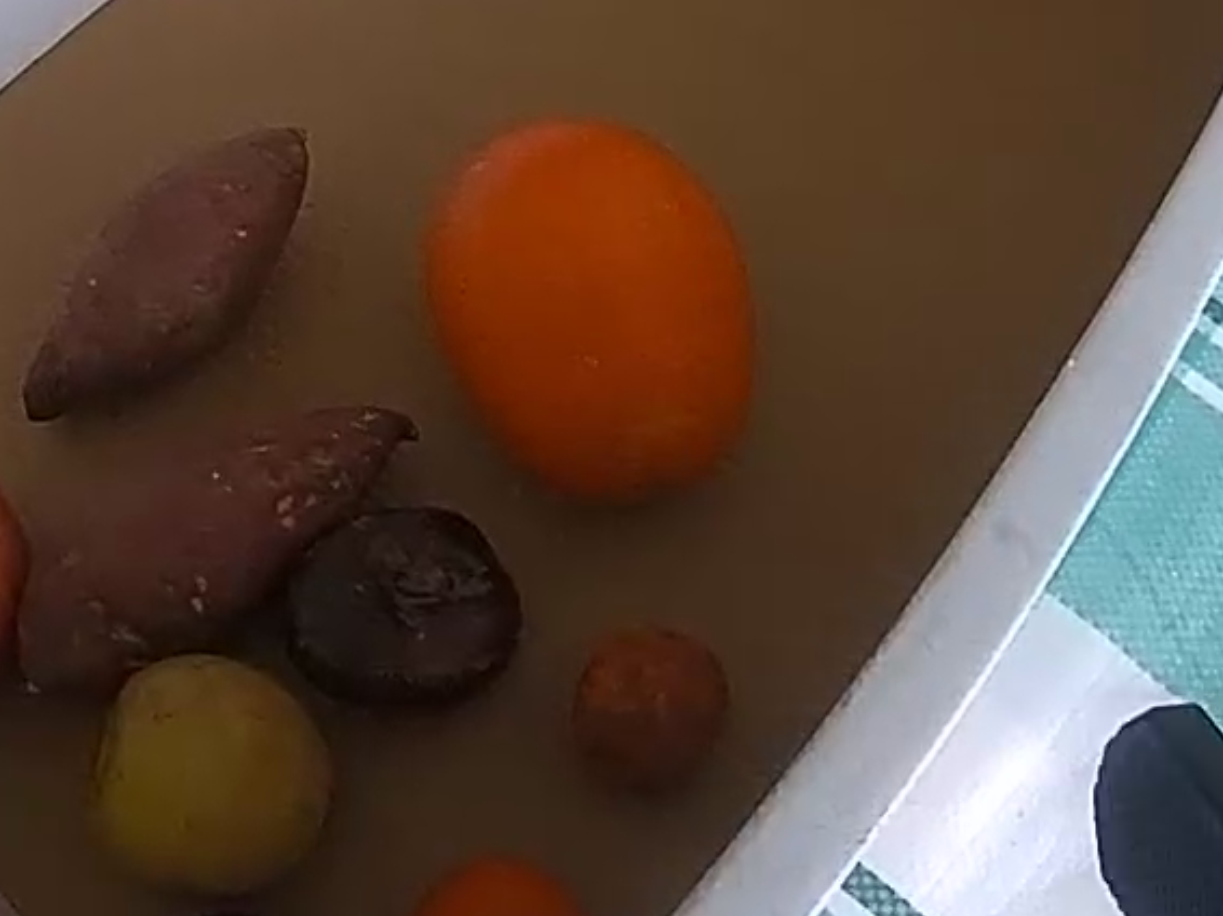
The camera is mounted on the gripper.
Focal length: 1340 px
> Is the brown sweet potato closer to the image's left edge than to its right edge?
yes
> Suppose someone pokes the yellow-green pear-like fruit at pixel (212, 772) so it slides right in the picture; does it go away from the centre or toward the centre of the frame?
toward the centre
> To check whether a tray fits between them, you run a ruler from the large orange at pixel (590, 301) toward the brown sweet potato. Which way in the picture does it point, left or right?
left
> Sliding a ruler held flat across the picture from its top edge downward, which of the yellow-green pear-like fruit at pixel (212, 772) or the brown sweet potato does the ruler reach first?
the brown sweet potato
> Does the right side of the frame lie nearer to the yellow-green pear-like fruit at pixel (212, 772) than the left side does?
no
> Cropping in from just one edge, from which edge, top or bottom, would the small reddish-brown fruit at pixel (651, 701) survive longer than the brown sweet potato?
top
